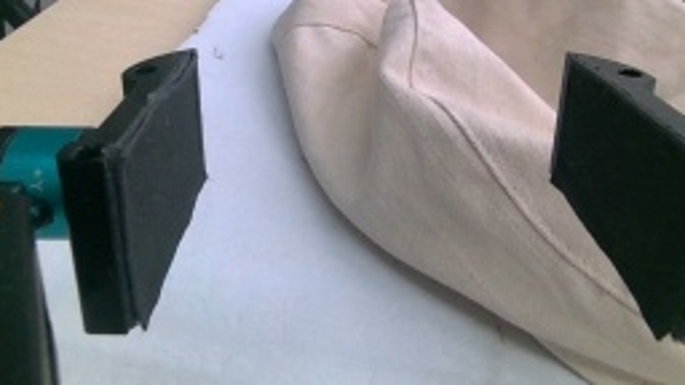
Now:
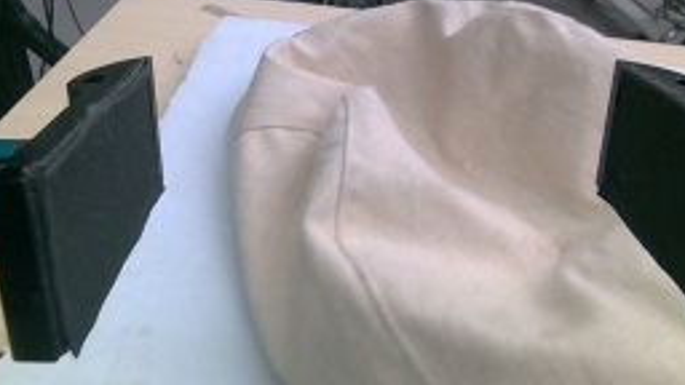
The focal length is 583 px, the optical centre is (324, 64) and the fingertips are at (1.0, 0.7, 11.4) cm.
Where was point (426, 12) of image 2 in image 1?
out of view
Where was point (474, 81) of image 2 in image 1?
[512, 9]
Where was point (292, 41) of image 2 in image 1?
out of view
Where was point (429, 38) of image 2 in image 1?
out of view
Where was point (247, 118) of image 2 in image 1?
[297, 17]
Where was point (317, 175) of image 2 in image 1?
[391, 35]
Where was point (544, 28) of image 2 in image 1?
out of view
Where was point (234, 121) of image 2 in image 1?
[279, 25]
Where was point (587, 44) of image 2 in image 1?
out of view
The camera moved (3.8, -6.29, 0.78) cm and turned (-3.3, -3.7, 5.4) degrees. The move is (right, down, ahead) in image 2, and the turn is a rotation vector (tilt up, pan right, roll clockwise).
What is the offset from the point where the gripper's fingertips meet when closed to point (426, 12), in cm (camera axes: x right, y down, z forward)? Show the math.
Match in image 1: out of view, so can't triangulate
Depth ~ 30.7 cm
Right of the camera = (x - centre x) * depth / focal length = (426 - 324) * 30.7 / 583 = 5.4 cm
Down from the camera = (y - centre y) * depth / focal length = (12 - 64) * 30.7 / 583 = -2.7 cm
Offset = (right, down, depth) - fingertips = (5.4, -2.7, 30.7) - (1.0, 0.7, 11.4) = (4.4, -3.4, 19.3) cm
Between the fingers? no
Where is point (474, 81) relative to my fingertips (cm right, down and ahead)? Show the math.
Match in image 1: (512, 9)
Lens distortion: small
With the camera's turn undone = (512, 9) rotated by (3.3, 3.7, -5.4) degrees = (548, -47)
Shift in y = -47 - 81 = -128 px
Pixels from centre = -47 - 64 = -111 px
Depth = (focal length * move down - pixels from centre * move ahead) / shift = (583 * (-6.29) - (-111) * 0.78) / (-128) = (-3667.07 - (-86.58)) / (-128) = -3580.49 / (-128) = 28.0 cm
Right of the camera = (x - centre x) * depth / focal length = (474 - 324) * 28.0 / 583 = 7.2 cm
Down from the camera = (y - centre y) * depth / focal length = (81 - 64) * 28.0 / 583 = 0.8 cm
Offset = (right, down, depth) - fingertips = (7.2, 0.8, 28.0) - (1.0, 0.7, 11.4) = (6.2, 0.1, 16.6) cm
Between the fingers? no
